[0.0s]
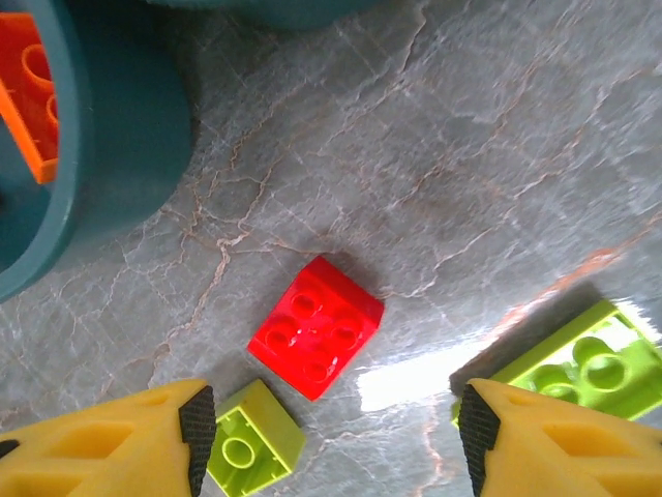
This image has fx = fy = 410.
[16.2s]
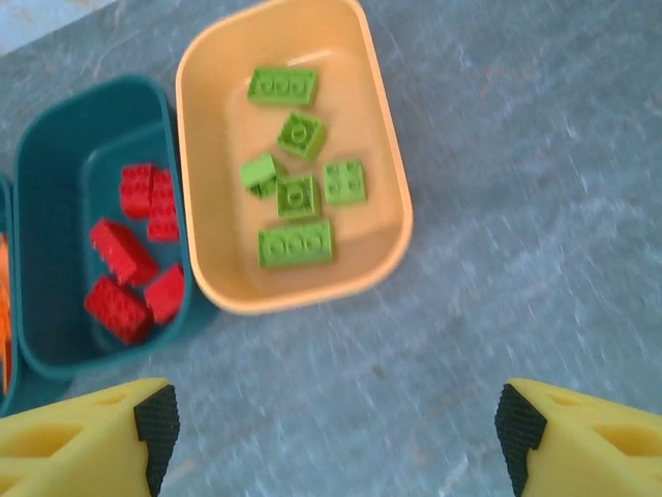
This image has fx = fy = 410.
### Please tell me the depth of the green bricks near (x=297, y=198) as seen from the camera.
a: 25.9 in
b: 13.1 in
b

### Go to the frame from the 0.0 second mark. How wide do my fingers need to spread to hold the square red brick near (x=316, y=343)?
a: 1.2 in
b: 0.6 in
a

